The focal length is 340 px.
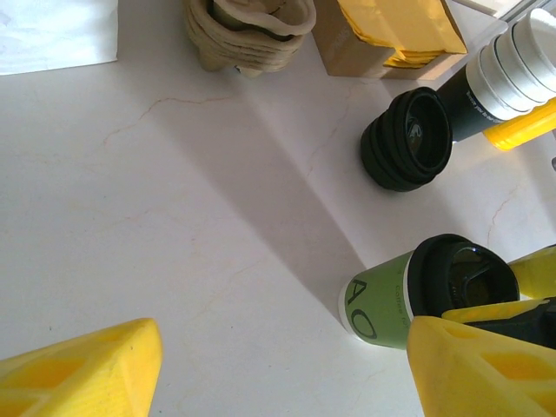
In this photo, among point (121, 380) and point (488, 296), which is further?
point (488, 296)

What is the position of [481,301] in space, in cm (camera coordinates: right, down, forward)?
(13.6, 6.2, 22.6)

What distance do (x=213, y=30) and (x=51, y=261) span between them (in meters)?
0.209

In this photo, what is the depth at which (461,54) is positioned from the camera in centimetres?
45.7

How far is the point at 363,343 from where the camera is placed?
0.314 metres

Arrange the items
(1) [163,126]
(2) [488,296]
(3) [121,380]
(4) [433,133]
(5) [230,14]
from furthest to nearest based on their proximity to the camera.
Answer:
1. (4) [433,133]
2. (1) [163,126]
3. (5) [230,14]
4. (2) [488,296]
5. (3) [121,380]

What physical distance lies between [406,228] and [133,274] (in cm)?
28.5

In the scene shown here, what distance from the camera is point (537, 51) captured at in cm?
30.8

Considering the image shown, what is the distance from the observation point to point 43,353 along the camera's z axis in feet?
0.235

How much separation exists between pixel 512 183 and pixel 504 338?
0.534 meters

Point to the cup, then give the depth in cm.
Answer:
(387, 300), 23.9 cm

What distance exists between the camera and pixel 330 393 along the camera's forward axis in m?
0.285

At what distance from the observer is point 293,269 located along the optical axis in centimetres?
30.7

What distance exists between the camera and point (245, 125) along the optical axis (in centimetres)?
33.5

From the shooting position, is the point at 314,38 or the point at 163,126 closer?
the point at 163,126

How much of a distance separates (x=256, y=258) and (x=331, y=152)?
0.492 feet

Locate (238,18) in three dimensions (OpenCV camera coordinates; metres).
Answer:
(-0.031, -0.145, 0.260)

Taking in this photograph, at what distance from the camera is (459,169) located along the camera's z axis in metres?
0.464
